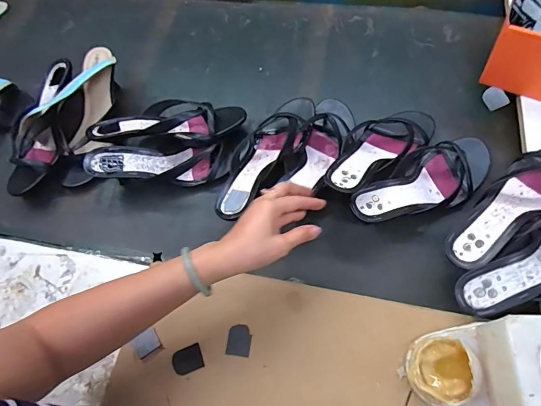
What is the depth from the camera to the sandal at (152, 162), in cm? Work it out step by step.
Edges: (82, 167), (229, 158)
True size across the line of sight ≈ 23.8 cm
Size in pixels = sqrt((229 - 82)^2 + (167 - 158)^2) = 147 px
Focal length ≈ 370 px
Depth = focal length * true size / size in pixels = 370 * 23.8 / 147 = 59.9 cm
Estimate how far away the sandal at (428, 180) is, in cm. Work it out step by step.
Edges: (351, 197), (490, 166)
True size across the line of sight ≈ 21.0 cm
Size in pixels = sqrt((490 - 351)^2 + (197 - 166)^2) = 142 px
Depth = focal length * true size / size in pixels = 370 * 21.0 / 142 = 54.7 cm
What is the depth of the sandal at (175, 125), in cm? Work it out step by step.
Edges: (99, 121), (236, 127)
True size across the line of sight ≈ 22.9 cm
Size in pixels = sqrt((236 - 99)^2 + (127 - 121)^2) = 137 px
Depth = focal length * true size / size in pixels = 370 * 22.9 / 137 = 61.8 cm
